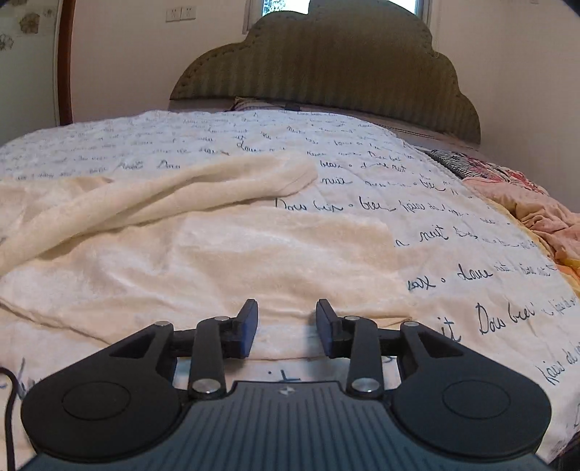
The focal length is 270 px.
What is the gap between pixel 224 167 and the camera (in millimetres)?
280

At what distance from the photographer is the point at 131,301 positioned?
0.152 meters

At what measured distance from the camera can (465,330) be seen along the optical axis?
0.546 ft

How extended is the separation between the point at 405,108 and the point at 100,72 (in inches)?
77.19

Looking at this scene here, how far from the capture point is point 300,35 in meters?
1.171

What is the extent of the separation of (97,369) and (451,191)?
0.505 metres

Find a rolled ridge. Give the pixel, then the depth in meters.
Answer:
(218, 181), 0.279 meters

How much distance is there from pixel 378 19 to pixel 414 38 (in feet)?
0.909

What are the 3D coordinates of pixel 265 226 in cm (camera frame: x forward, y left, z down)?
(24.2, 2.0, -1.5)

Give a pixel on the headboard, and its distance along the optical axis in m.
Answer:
[326, 73], 1.321 m

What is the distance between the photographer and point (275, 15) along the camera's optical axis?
109.0 centimetres

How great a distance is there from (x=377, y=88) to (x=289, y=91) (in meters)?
0.555

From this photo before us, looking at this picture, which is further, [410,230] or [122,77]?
[122,77]

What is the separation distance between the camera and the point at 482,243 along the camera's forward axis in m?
0.277

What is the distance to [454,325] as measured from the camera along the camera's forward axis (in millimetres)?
170

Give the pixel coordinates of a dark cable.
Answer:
(11, 399)

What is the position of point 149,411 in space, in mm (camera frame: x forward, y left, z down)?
(44, 29, 35)

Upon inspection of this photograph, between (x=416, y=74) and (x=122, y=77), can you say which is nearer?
(x=122, y=77)

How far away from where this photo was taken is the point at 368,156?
0.478 m

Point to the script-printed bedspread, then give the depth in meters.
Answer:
(453,232), 0.286 meters

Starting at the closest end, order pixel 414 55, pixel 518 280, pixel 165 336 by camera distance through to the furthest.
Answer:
pixel 165 336, pixel 518 280, pixel 414 55
